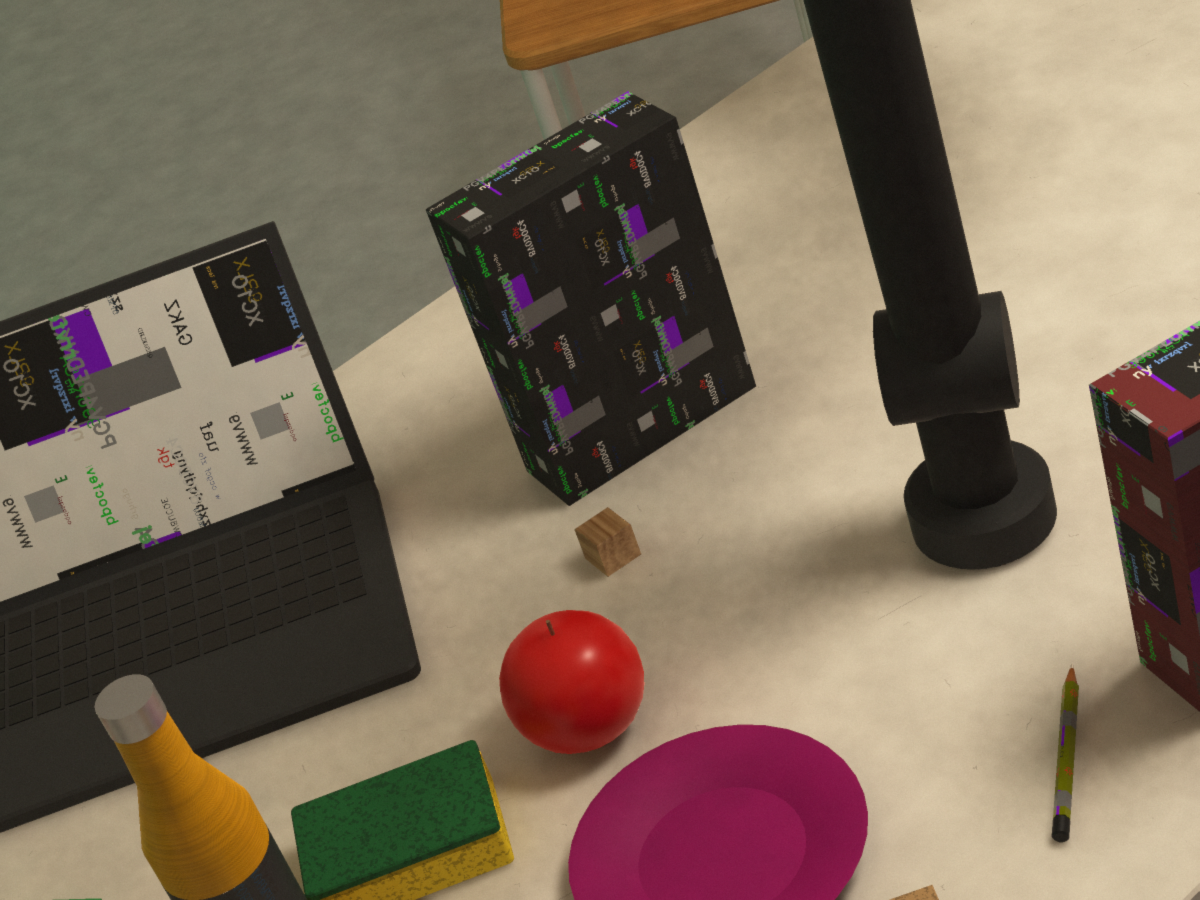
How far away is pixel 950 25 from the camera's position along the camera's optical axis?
1835 millimetres

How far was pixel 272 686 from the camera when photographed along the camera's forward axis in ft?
4.63

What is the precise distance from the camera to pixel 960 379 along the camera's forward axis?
1.26 meters

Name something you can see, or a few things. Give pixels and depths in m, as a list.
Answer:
- sponge (403,830): 1.253 m
- plate (723,821): 1.231 m

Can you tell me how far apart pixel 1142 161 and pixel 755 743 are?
593 mm

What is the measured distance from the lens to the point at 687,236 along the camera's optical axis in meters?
1.45

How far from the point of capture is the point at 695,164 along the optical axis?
1778 mm

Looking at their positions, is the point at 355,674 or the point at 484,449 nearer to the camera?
the point at 355,674

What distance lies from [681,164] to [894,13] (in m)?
0.33

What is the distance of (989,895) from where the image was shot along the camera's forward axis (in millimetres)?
1148

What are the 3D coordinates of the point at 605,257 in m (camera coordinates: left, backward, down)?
(-0.003, -1.419, -0.121)

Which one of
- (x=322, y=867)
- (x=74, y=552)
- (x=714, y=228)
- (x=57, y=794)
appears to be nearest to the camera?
(x=322, y=867)

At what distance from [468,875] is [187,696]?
269 mm

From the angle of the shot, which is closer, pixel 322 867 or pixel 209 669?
pixel 322 867

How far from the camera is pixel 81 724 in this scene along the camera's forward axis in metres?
1.44

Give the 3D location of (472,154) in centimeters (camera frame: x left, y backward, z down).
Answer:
(21.2, -377.3, -49.2)

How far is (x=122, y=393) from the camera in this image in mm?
1528

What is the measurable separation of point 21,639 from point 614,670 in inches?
18.51
